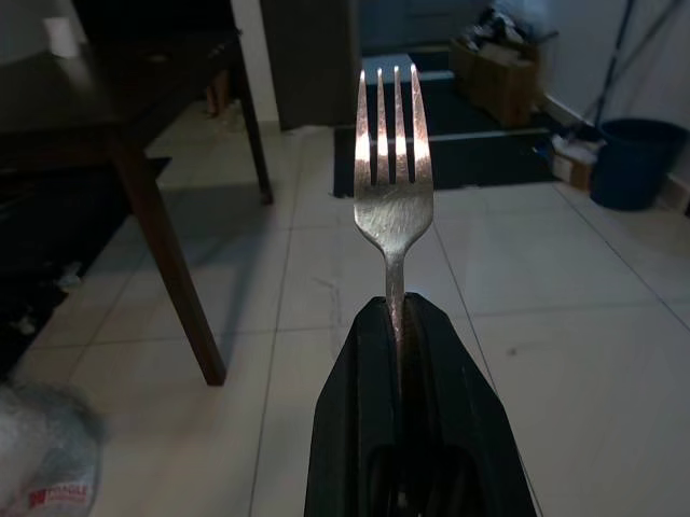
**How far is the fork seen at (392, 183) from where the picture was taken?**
Roughly 12.3 centimetres.

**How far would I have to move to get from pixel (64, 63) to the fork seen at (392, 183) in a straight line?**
Roughly 143.3 centimetres.

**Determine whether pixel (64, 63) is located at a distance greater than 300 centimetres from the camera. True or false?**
False.

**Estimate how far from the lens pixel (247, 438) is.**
Roughly 96.0 centimetres.

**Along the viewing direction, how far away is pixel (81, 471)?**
Roughly 91.9 centimetres.

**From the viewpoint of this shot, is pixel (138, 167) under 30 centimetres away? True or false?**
False.

